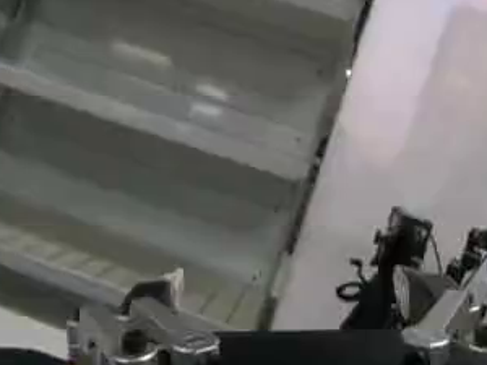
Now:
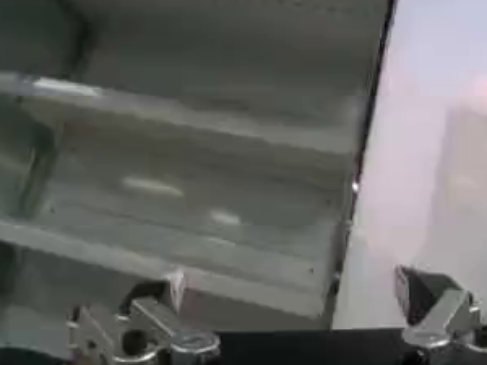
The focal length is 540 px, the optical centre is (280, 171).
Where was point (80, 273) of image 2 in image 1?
[63, 122]
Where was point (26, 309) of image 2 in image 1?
[8, 155]
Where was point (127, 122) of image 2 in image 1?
out of view
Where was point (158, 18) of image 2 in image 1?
out of view
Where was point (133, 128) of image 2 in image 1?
out of view
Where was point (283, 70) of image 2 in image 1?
out of view
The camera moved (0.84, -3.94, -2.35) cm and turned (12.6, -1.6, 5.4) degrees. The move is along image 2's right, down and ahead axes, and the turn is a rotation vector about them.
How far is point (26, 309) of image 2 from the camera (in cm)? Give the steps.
Same point in image 1: (8, 155)
Lens distortion: small
With the camera's turn undone = (8, 155) rotated by (-12.6, 1.6, -5.4) degrees = (26, 300)
Disparity in y = 300 − 309 = -9 px, too small to triangulate
Depth by eye ≈ 151.9 cm
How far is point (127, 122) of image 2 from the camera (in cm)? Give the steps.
Same point in image 1: out of view, so can't triangulate
Depth by eye ≈ 134.7 cm
